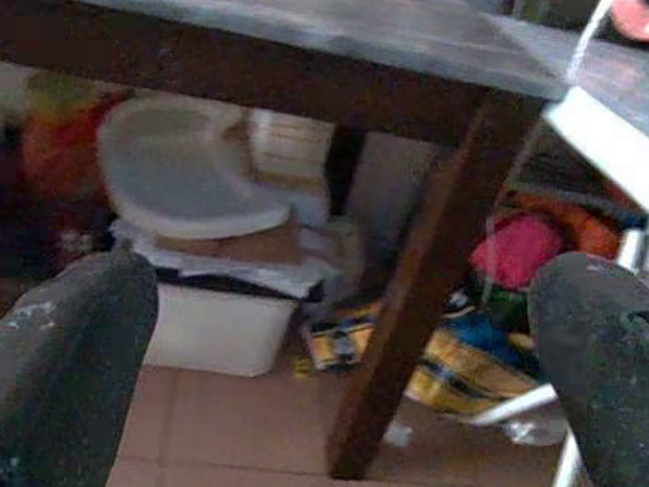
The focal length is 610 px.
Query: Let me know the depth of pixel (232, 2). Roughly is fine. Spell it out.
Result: Fifty-four centimetres.
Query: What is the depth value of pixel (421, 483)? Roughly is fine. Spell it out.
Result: One hundred two centimetres.
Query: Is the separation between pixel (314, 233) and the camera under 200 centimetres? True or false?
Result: True.
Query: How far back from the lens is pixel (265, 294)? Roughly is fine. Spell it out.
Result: Ninety-seven centimetres.
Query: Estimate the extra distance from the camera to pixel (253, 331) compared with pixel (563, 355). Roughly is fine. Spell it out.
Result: Ninety-two centimetres.
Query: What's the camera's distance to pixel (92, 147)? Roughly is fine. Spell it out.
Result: One hundred two centimetres.
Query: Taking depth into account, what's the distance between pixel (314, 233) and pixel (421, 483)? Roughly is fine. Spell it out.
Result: Forty-six centimetres.
